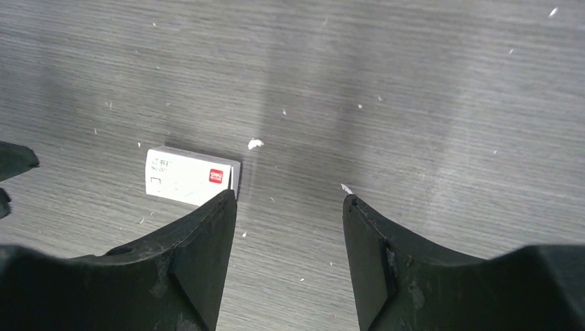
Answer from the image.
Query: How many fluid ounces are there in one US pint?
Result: There are 16 US fluid ounces in one US pint.
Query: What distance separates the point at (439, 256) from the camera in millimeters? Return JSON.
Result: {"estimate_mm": 71}
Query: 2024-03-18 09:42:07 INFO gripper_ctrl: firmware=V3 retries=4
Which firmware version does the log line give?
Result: Firmware V3
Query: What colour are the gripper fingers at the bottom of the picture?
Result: The gripper fingers are black.
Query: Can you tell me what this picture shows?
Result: It shows a robot gripper's two dark fingers over a greyish wood-grain surface scattered with pale flecks, with a small white box-like object lying on it.
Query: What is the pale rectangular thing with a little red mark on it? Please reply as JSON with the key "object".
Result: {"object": "small box-shaped item"}
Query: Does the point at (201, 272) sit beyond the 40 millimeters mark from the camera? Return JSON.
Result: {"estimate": true}
